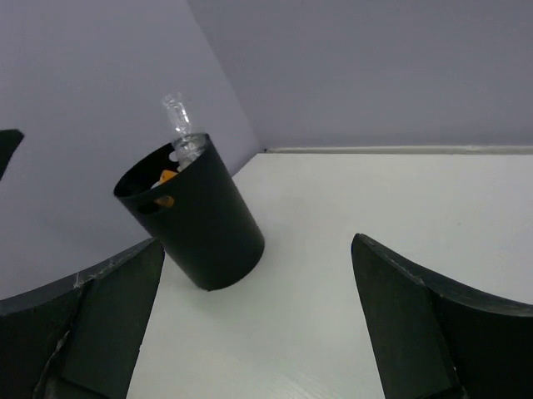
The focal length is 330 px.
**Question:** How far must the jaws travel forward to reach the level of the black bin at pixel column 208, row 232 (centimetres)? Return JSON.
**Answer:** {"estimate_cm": 23.9}

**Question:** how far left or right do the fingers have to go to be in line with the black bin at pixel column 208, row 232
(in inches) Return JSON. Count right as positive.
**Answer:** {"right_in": -3.7}

